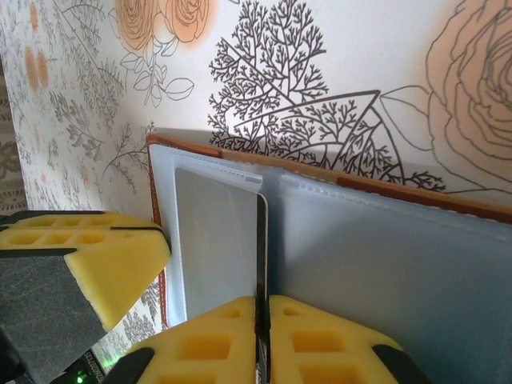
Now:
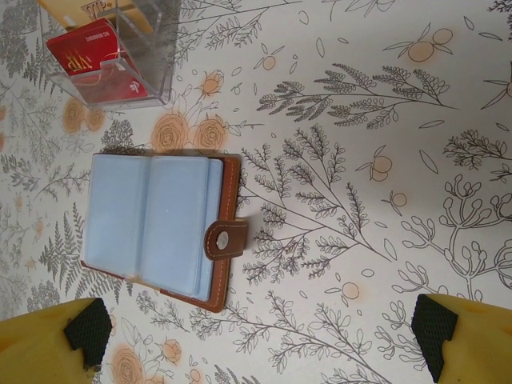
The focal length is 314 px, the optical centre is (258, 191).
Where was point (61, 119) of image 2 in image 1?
[114, 19]
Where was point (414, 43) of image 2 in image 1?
out of view
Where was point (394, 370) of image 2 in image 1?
out of view
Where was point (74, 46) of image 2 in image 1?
out of view
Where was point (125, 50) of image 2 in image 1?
out of view
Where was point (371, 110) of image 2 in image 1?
out of view
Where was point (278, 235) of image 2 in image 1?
out of view
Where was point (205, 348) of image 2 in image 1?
out of view
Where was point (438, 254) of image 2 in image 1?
out of view
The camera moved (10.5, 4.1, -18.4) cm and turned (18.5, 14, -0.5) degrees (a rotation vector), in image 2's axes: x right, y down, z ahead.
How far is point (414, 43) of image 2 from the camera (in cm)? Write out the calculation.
Same point in image 1: out of view, so can't triangulate
Depth ≈ 16.0 cm
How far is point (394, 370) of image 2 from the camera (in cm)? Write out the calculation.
Same point in image 1: out of view, so can't triangulate
Depth ≈ 15.4 cm
